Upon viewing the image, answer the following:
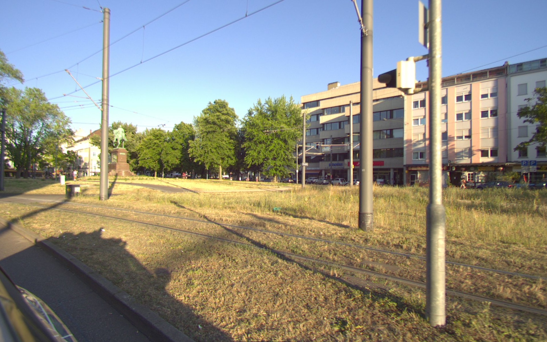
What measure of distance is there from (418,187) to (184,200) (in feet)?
70.0

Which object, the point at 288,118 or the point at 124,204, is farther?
the point at 288,118

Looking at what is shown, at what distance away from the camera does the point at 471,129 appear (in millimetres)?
44470

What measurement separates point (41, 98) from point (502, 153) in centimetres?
9600

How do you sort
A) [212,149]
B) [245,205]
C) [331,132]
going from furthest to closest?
[331,132] > [212,149] > [245,205]

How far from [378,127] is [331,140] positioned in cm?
1254

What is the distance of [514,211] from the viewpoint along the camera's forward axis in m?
11.3

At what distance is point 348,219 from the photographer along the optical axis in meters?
9.68

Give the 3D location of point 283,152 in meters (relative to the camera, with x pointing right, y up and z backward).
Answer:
(2.53, 3.19, -51.97)

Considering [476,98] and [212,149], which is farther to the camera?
[212,149]

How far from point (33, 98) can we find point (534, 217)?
9114cm

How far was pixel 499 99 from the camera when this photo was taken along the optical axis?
42.1 meters

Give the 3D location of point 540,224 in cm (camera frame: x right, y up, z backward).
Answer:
(891, -175, -936)

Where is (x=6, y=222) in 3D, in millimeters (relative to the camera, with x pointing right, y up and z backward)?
(-7882, -1524, -8539)

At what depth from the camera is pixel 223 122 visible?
5465 centimetres

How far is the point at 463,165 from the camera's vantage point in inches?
1727

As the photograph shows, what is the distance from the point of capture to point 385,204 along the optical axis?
14800 millimetres

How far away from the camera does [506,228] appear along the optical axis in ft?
27.0

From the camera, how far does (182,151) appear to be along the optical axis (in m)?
74.6

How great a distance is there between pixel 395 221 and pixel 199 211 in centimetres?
767

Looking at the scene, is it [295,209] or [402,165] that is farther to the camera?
[402,165]

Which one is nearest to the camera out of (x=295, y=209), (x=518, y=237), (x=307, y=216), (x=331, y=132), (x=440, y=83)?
(x=440, y=83)

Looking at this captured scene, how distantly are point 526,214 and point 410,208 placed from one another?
4328 mm
